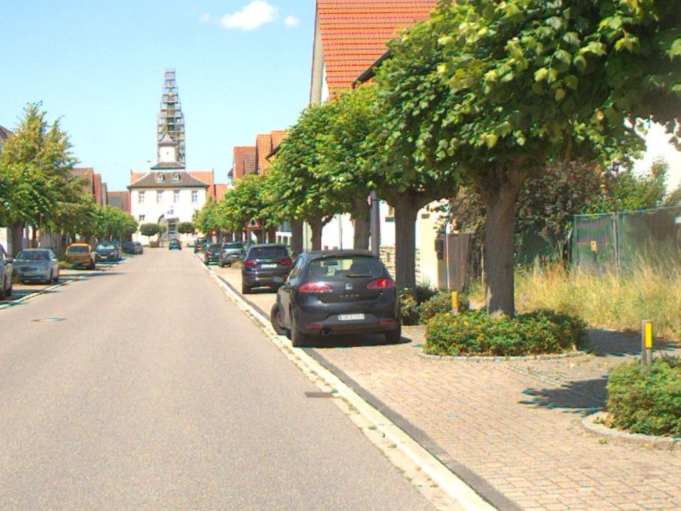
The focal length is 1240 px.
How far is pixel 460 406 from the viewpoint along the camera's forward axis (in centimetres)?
1211

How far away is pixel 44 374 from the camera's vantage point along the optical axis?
1497 cm

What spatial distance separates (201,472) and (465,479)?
5.85ft

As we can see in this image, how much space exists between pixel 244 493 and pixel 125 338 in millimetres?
13142

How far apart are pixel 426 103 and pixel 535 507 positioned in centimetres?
889

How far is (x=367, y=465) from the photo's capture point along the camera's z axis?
9032 millimetres

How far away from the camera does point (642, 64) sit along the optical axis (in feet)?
32.2

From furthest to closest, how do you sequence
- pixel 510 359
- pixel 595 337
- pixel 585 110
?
pixel 595 337 > pixel 510 359 > pixel 585 110

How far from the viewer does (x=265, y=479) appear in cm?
843

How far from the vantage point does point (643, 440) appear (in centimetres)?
969

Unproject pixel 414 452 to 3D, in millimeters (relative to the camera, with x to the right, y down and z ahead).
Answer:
(559, 1443, 9675)

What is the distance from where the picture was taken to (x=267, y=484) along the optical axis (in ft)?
26.9

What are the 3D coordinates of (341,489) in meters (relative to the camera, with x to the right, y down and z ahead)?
(0.00, 1.45, 8.15)

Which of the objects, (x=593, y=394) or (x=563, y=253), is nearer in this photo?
(x=593, y=394)

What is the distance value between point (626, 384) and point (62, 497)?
4.81 metres

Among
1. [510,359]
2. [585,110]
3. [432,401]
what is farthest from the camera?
[510,359]

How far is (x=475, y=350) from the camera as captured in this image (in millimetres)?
16549

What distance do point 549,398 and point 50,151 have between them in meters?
51.4

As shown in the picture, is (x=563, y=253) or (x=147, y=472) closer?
(x=147, y=472)

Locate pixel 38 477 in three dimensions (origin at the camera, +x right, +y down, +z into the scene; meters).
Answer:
(-2.05, 1.45, 8.33)

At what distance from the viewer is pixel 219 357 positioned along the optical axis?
17.7 metres

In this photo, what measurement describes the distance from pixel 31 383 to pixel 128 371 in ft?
5.45
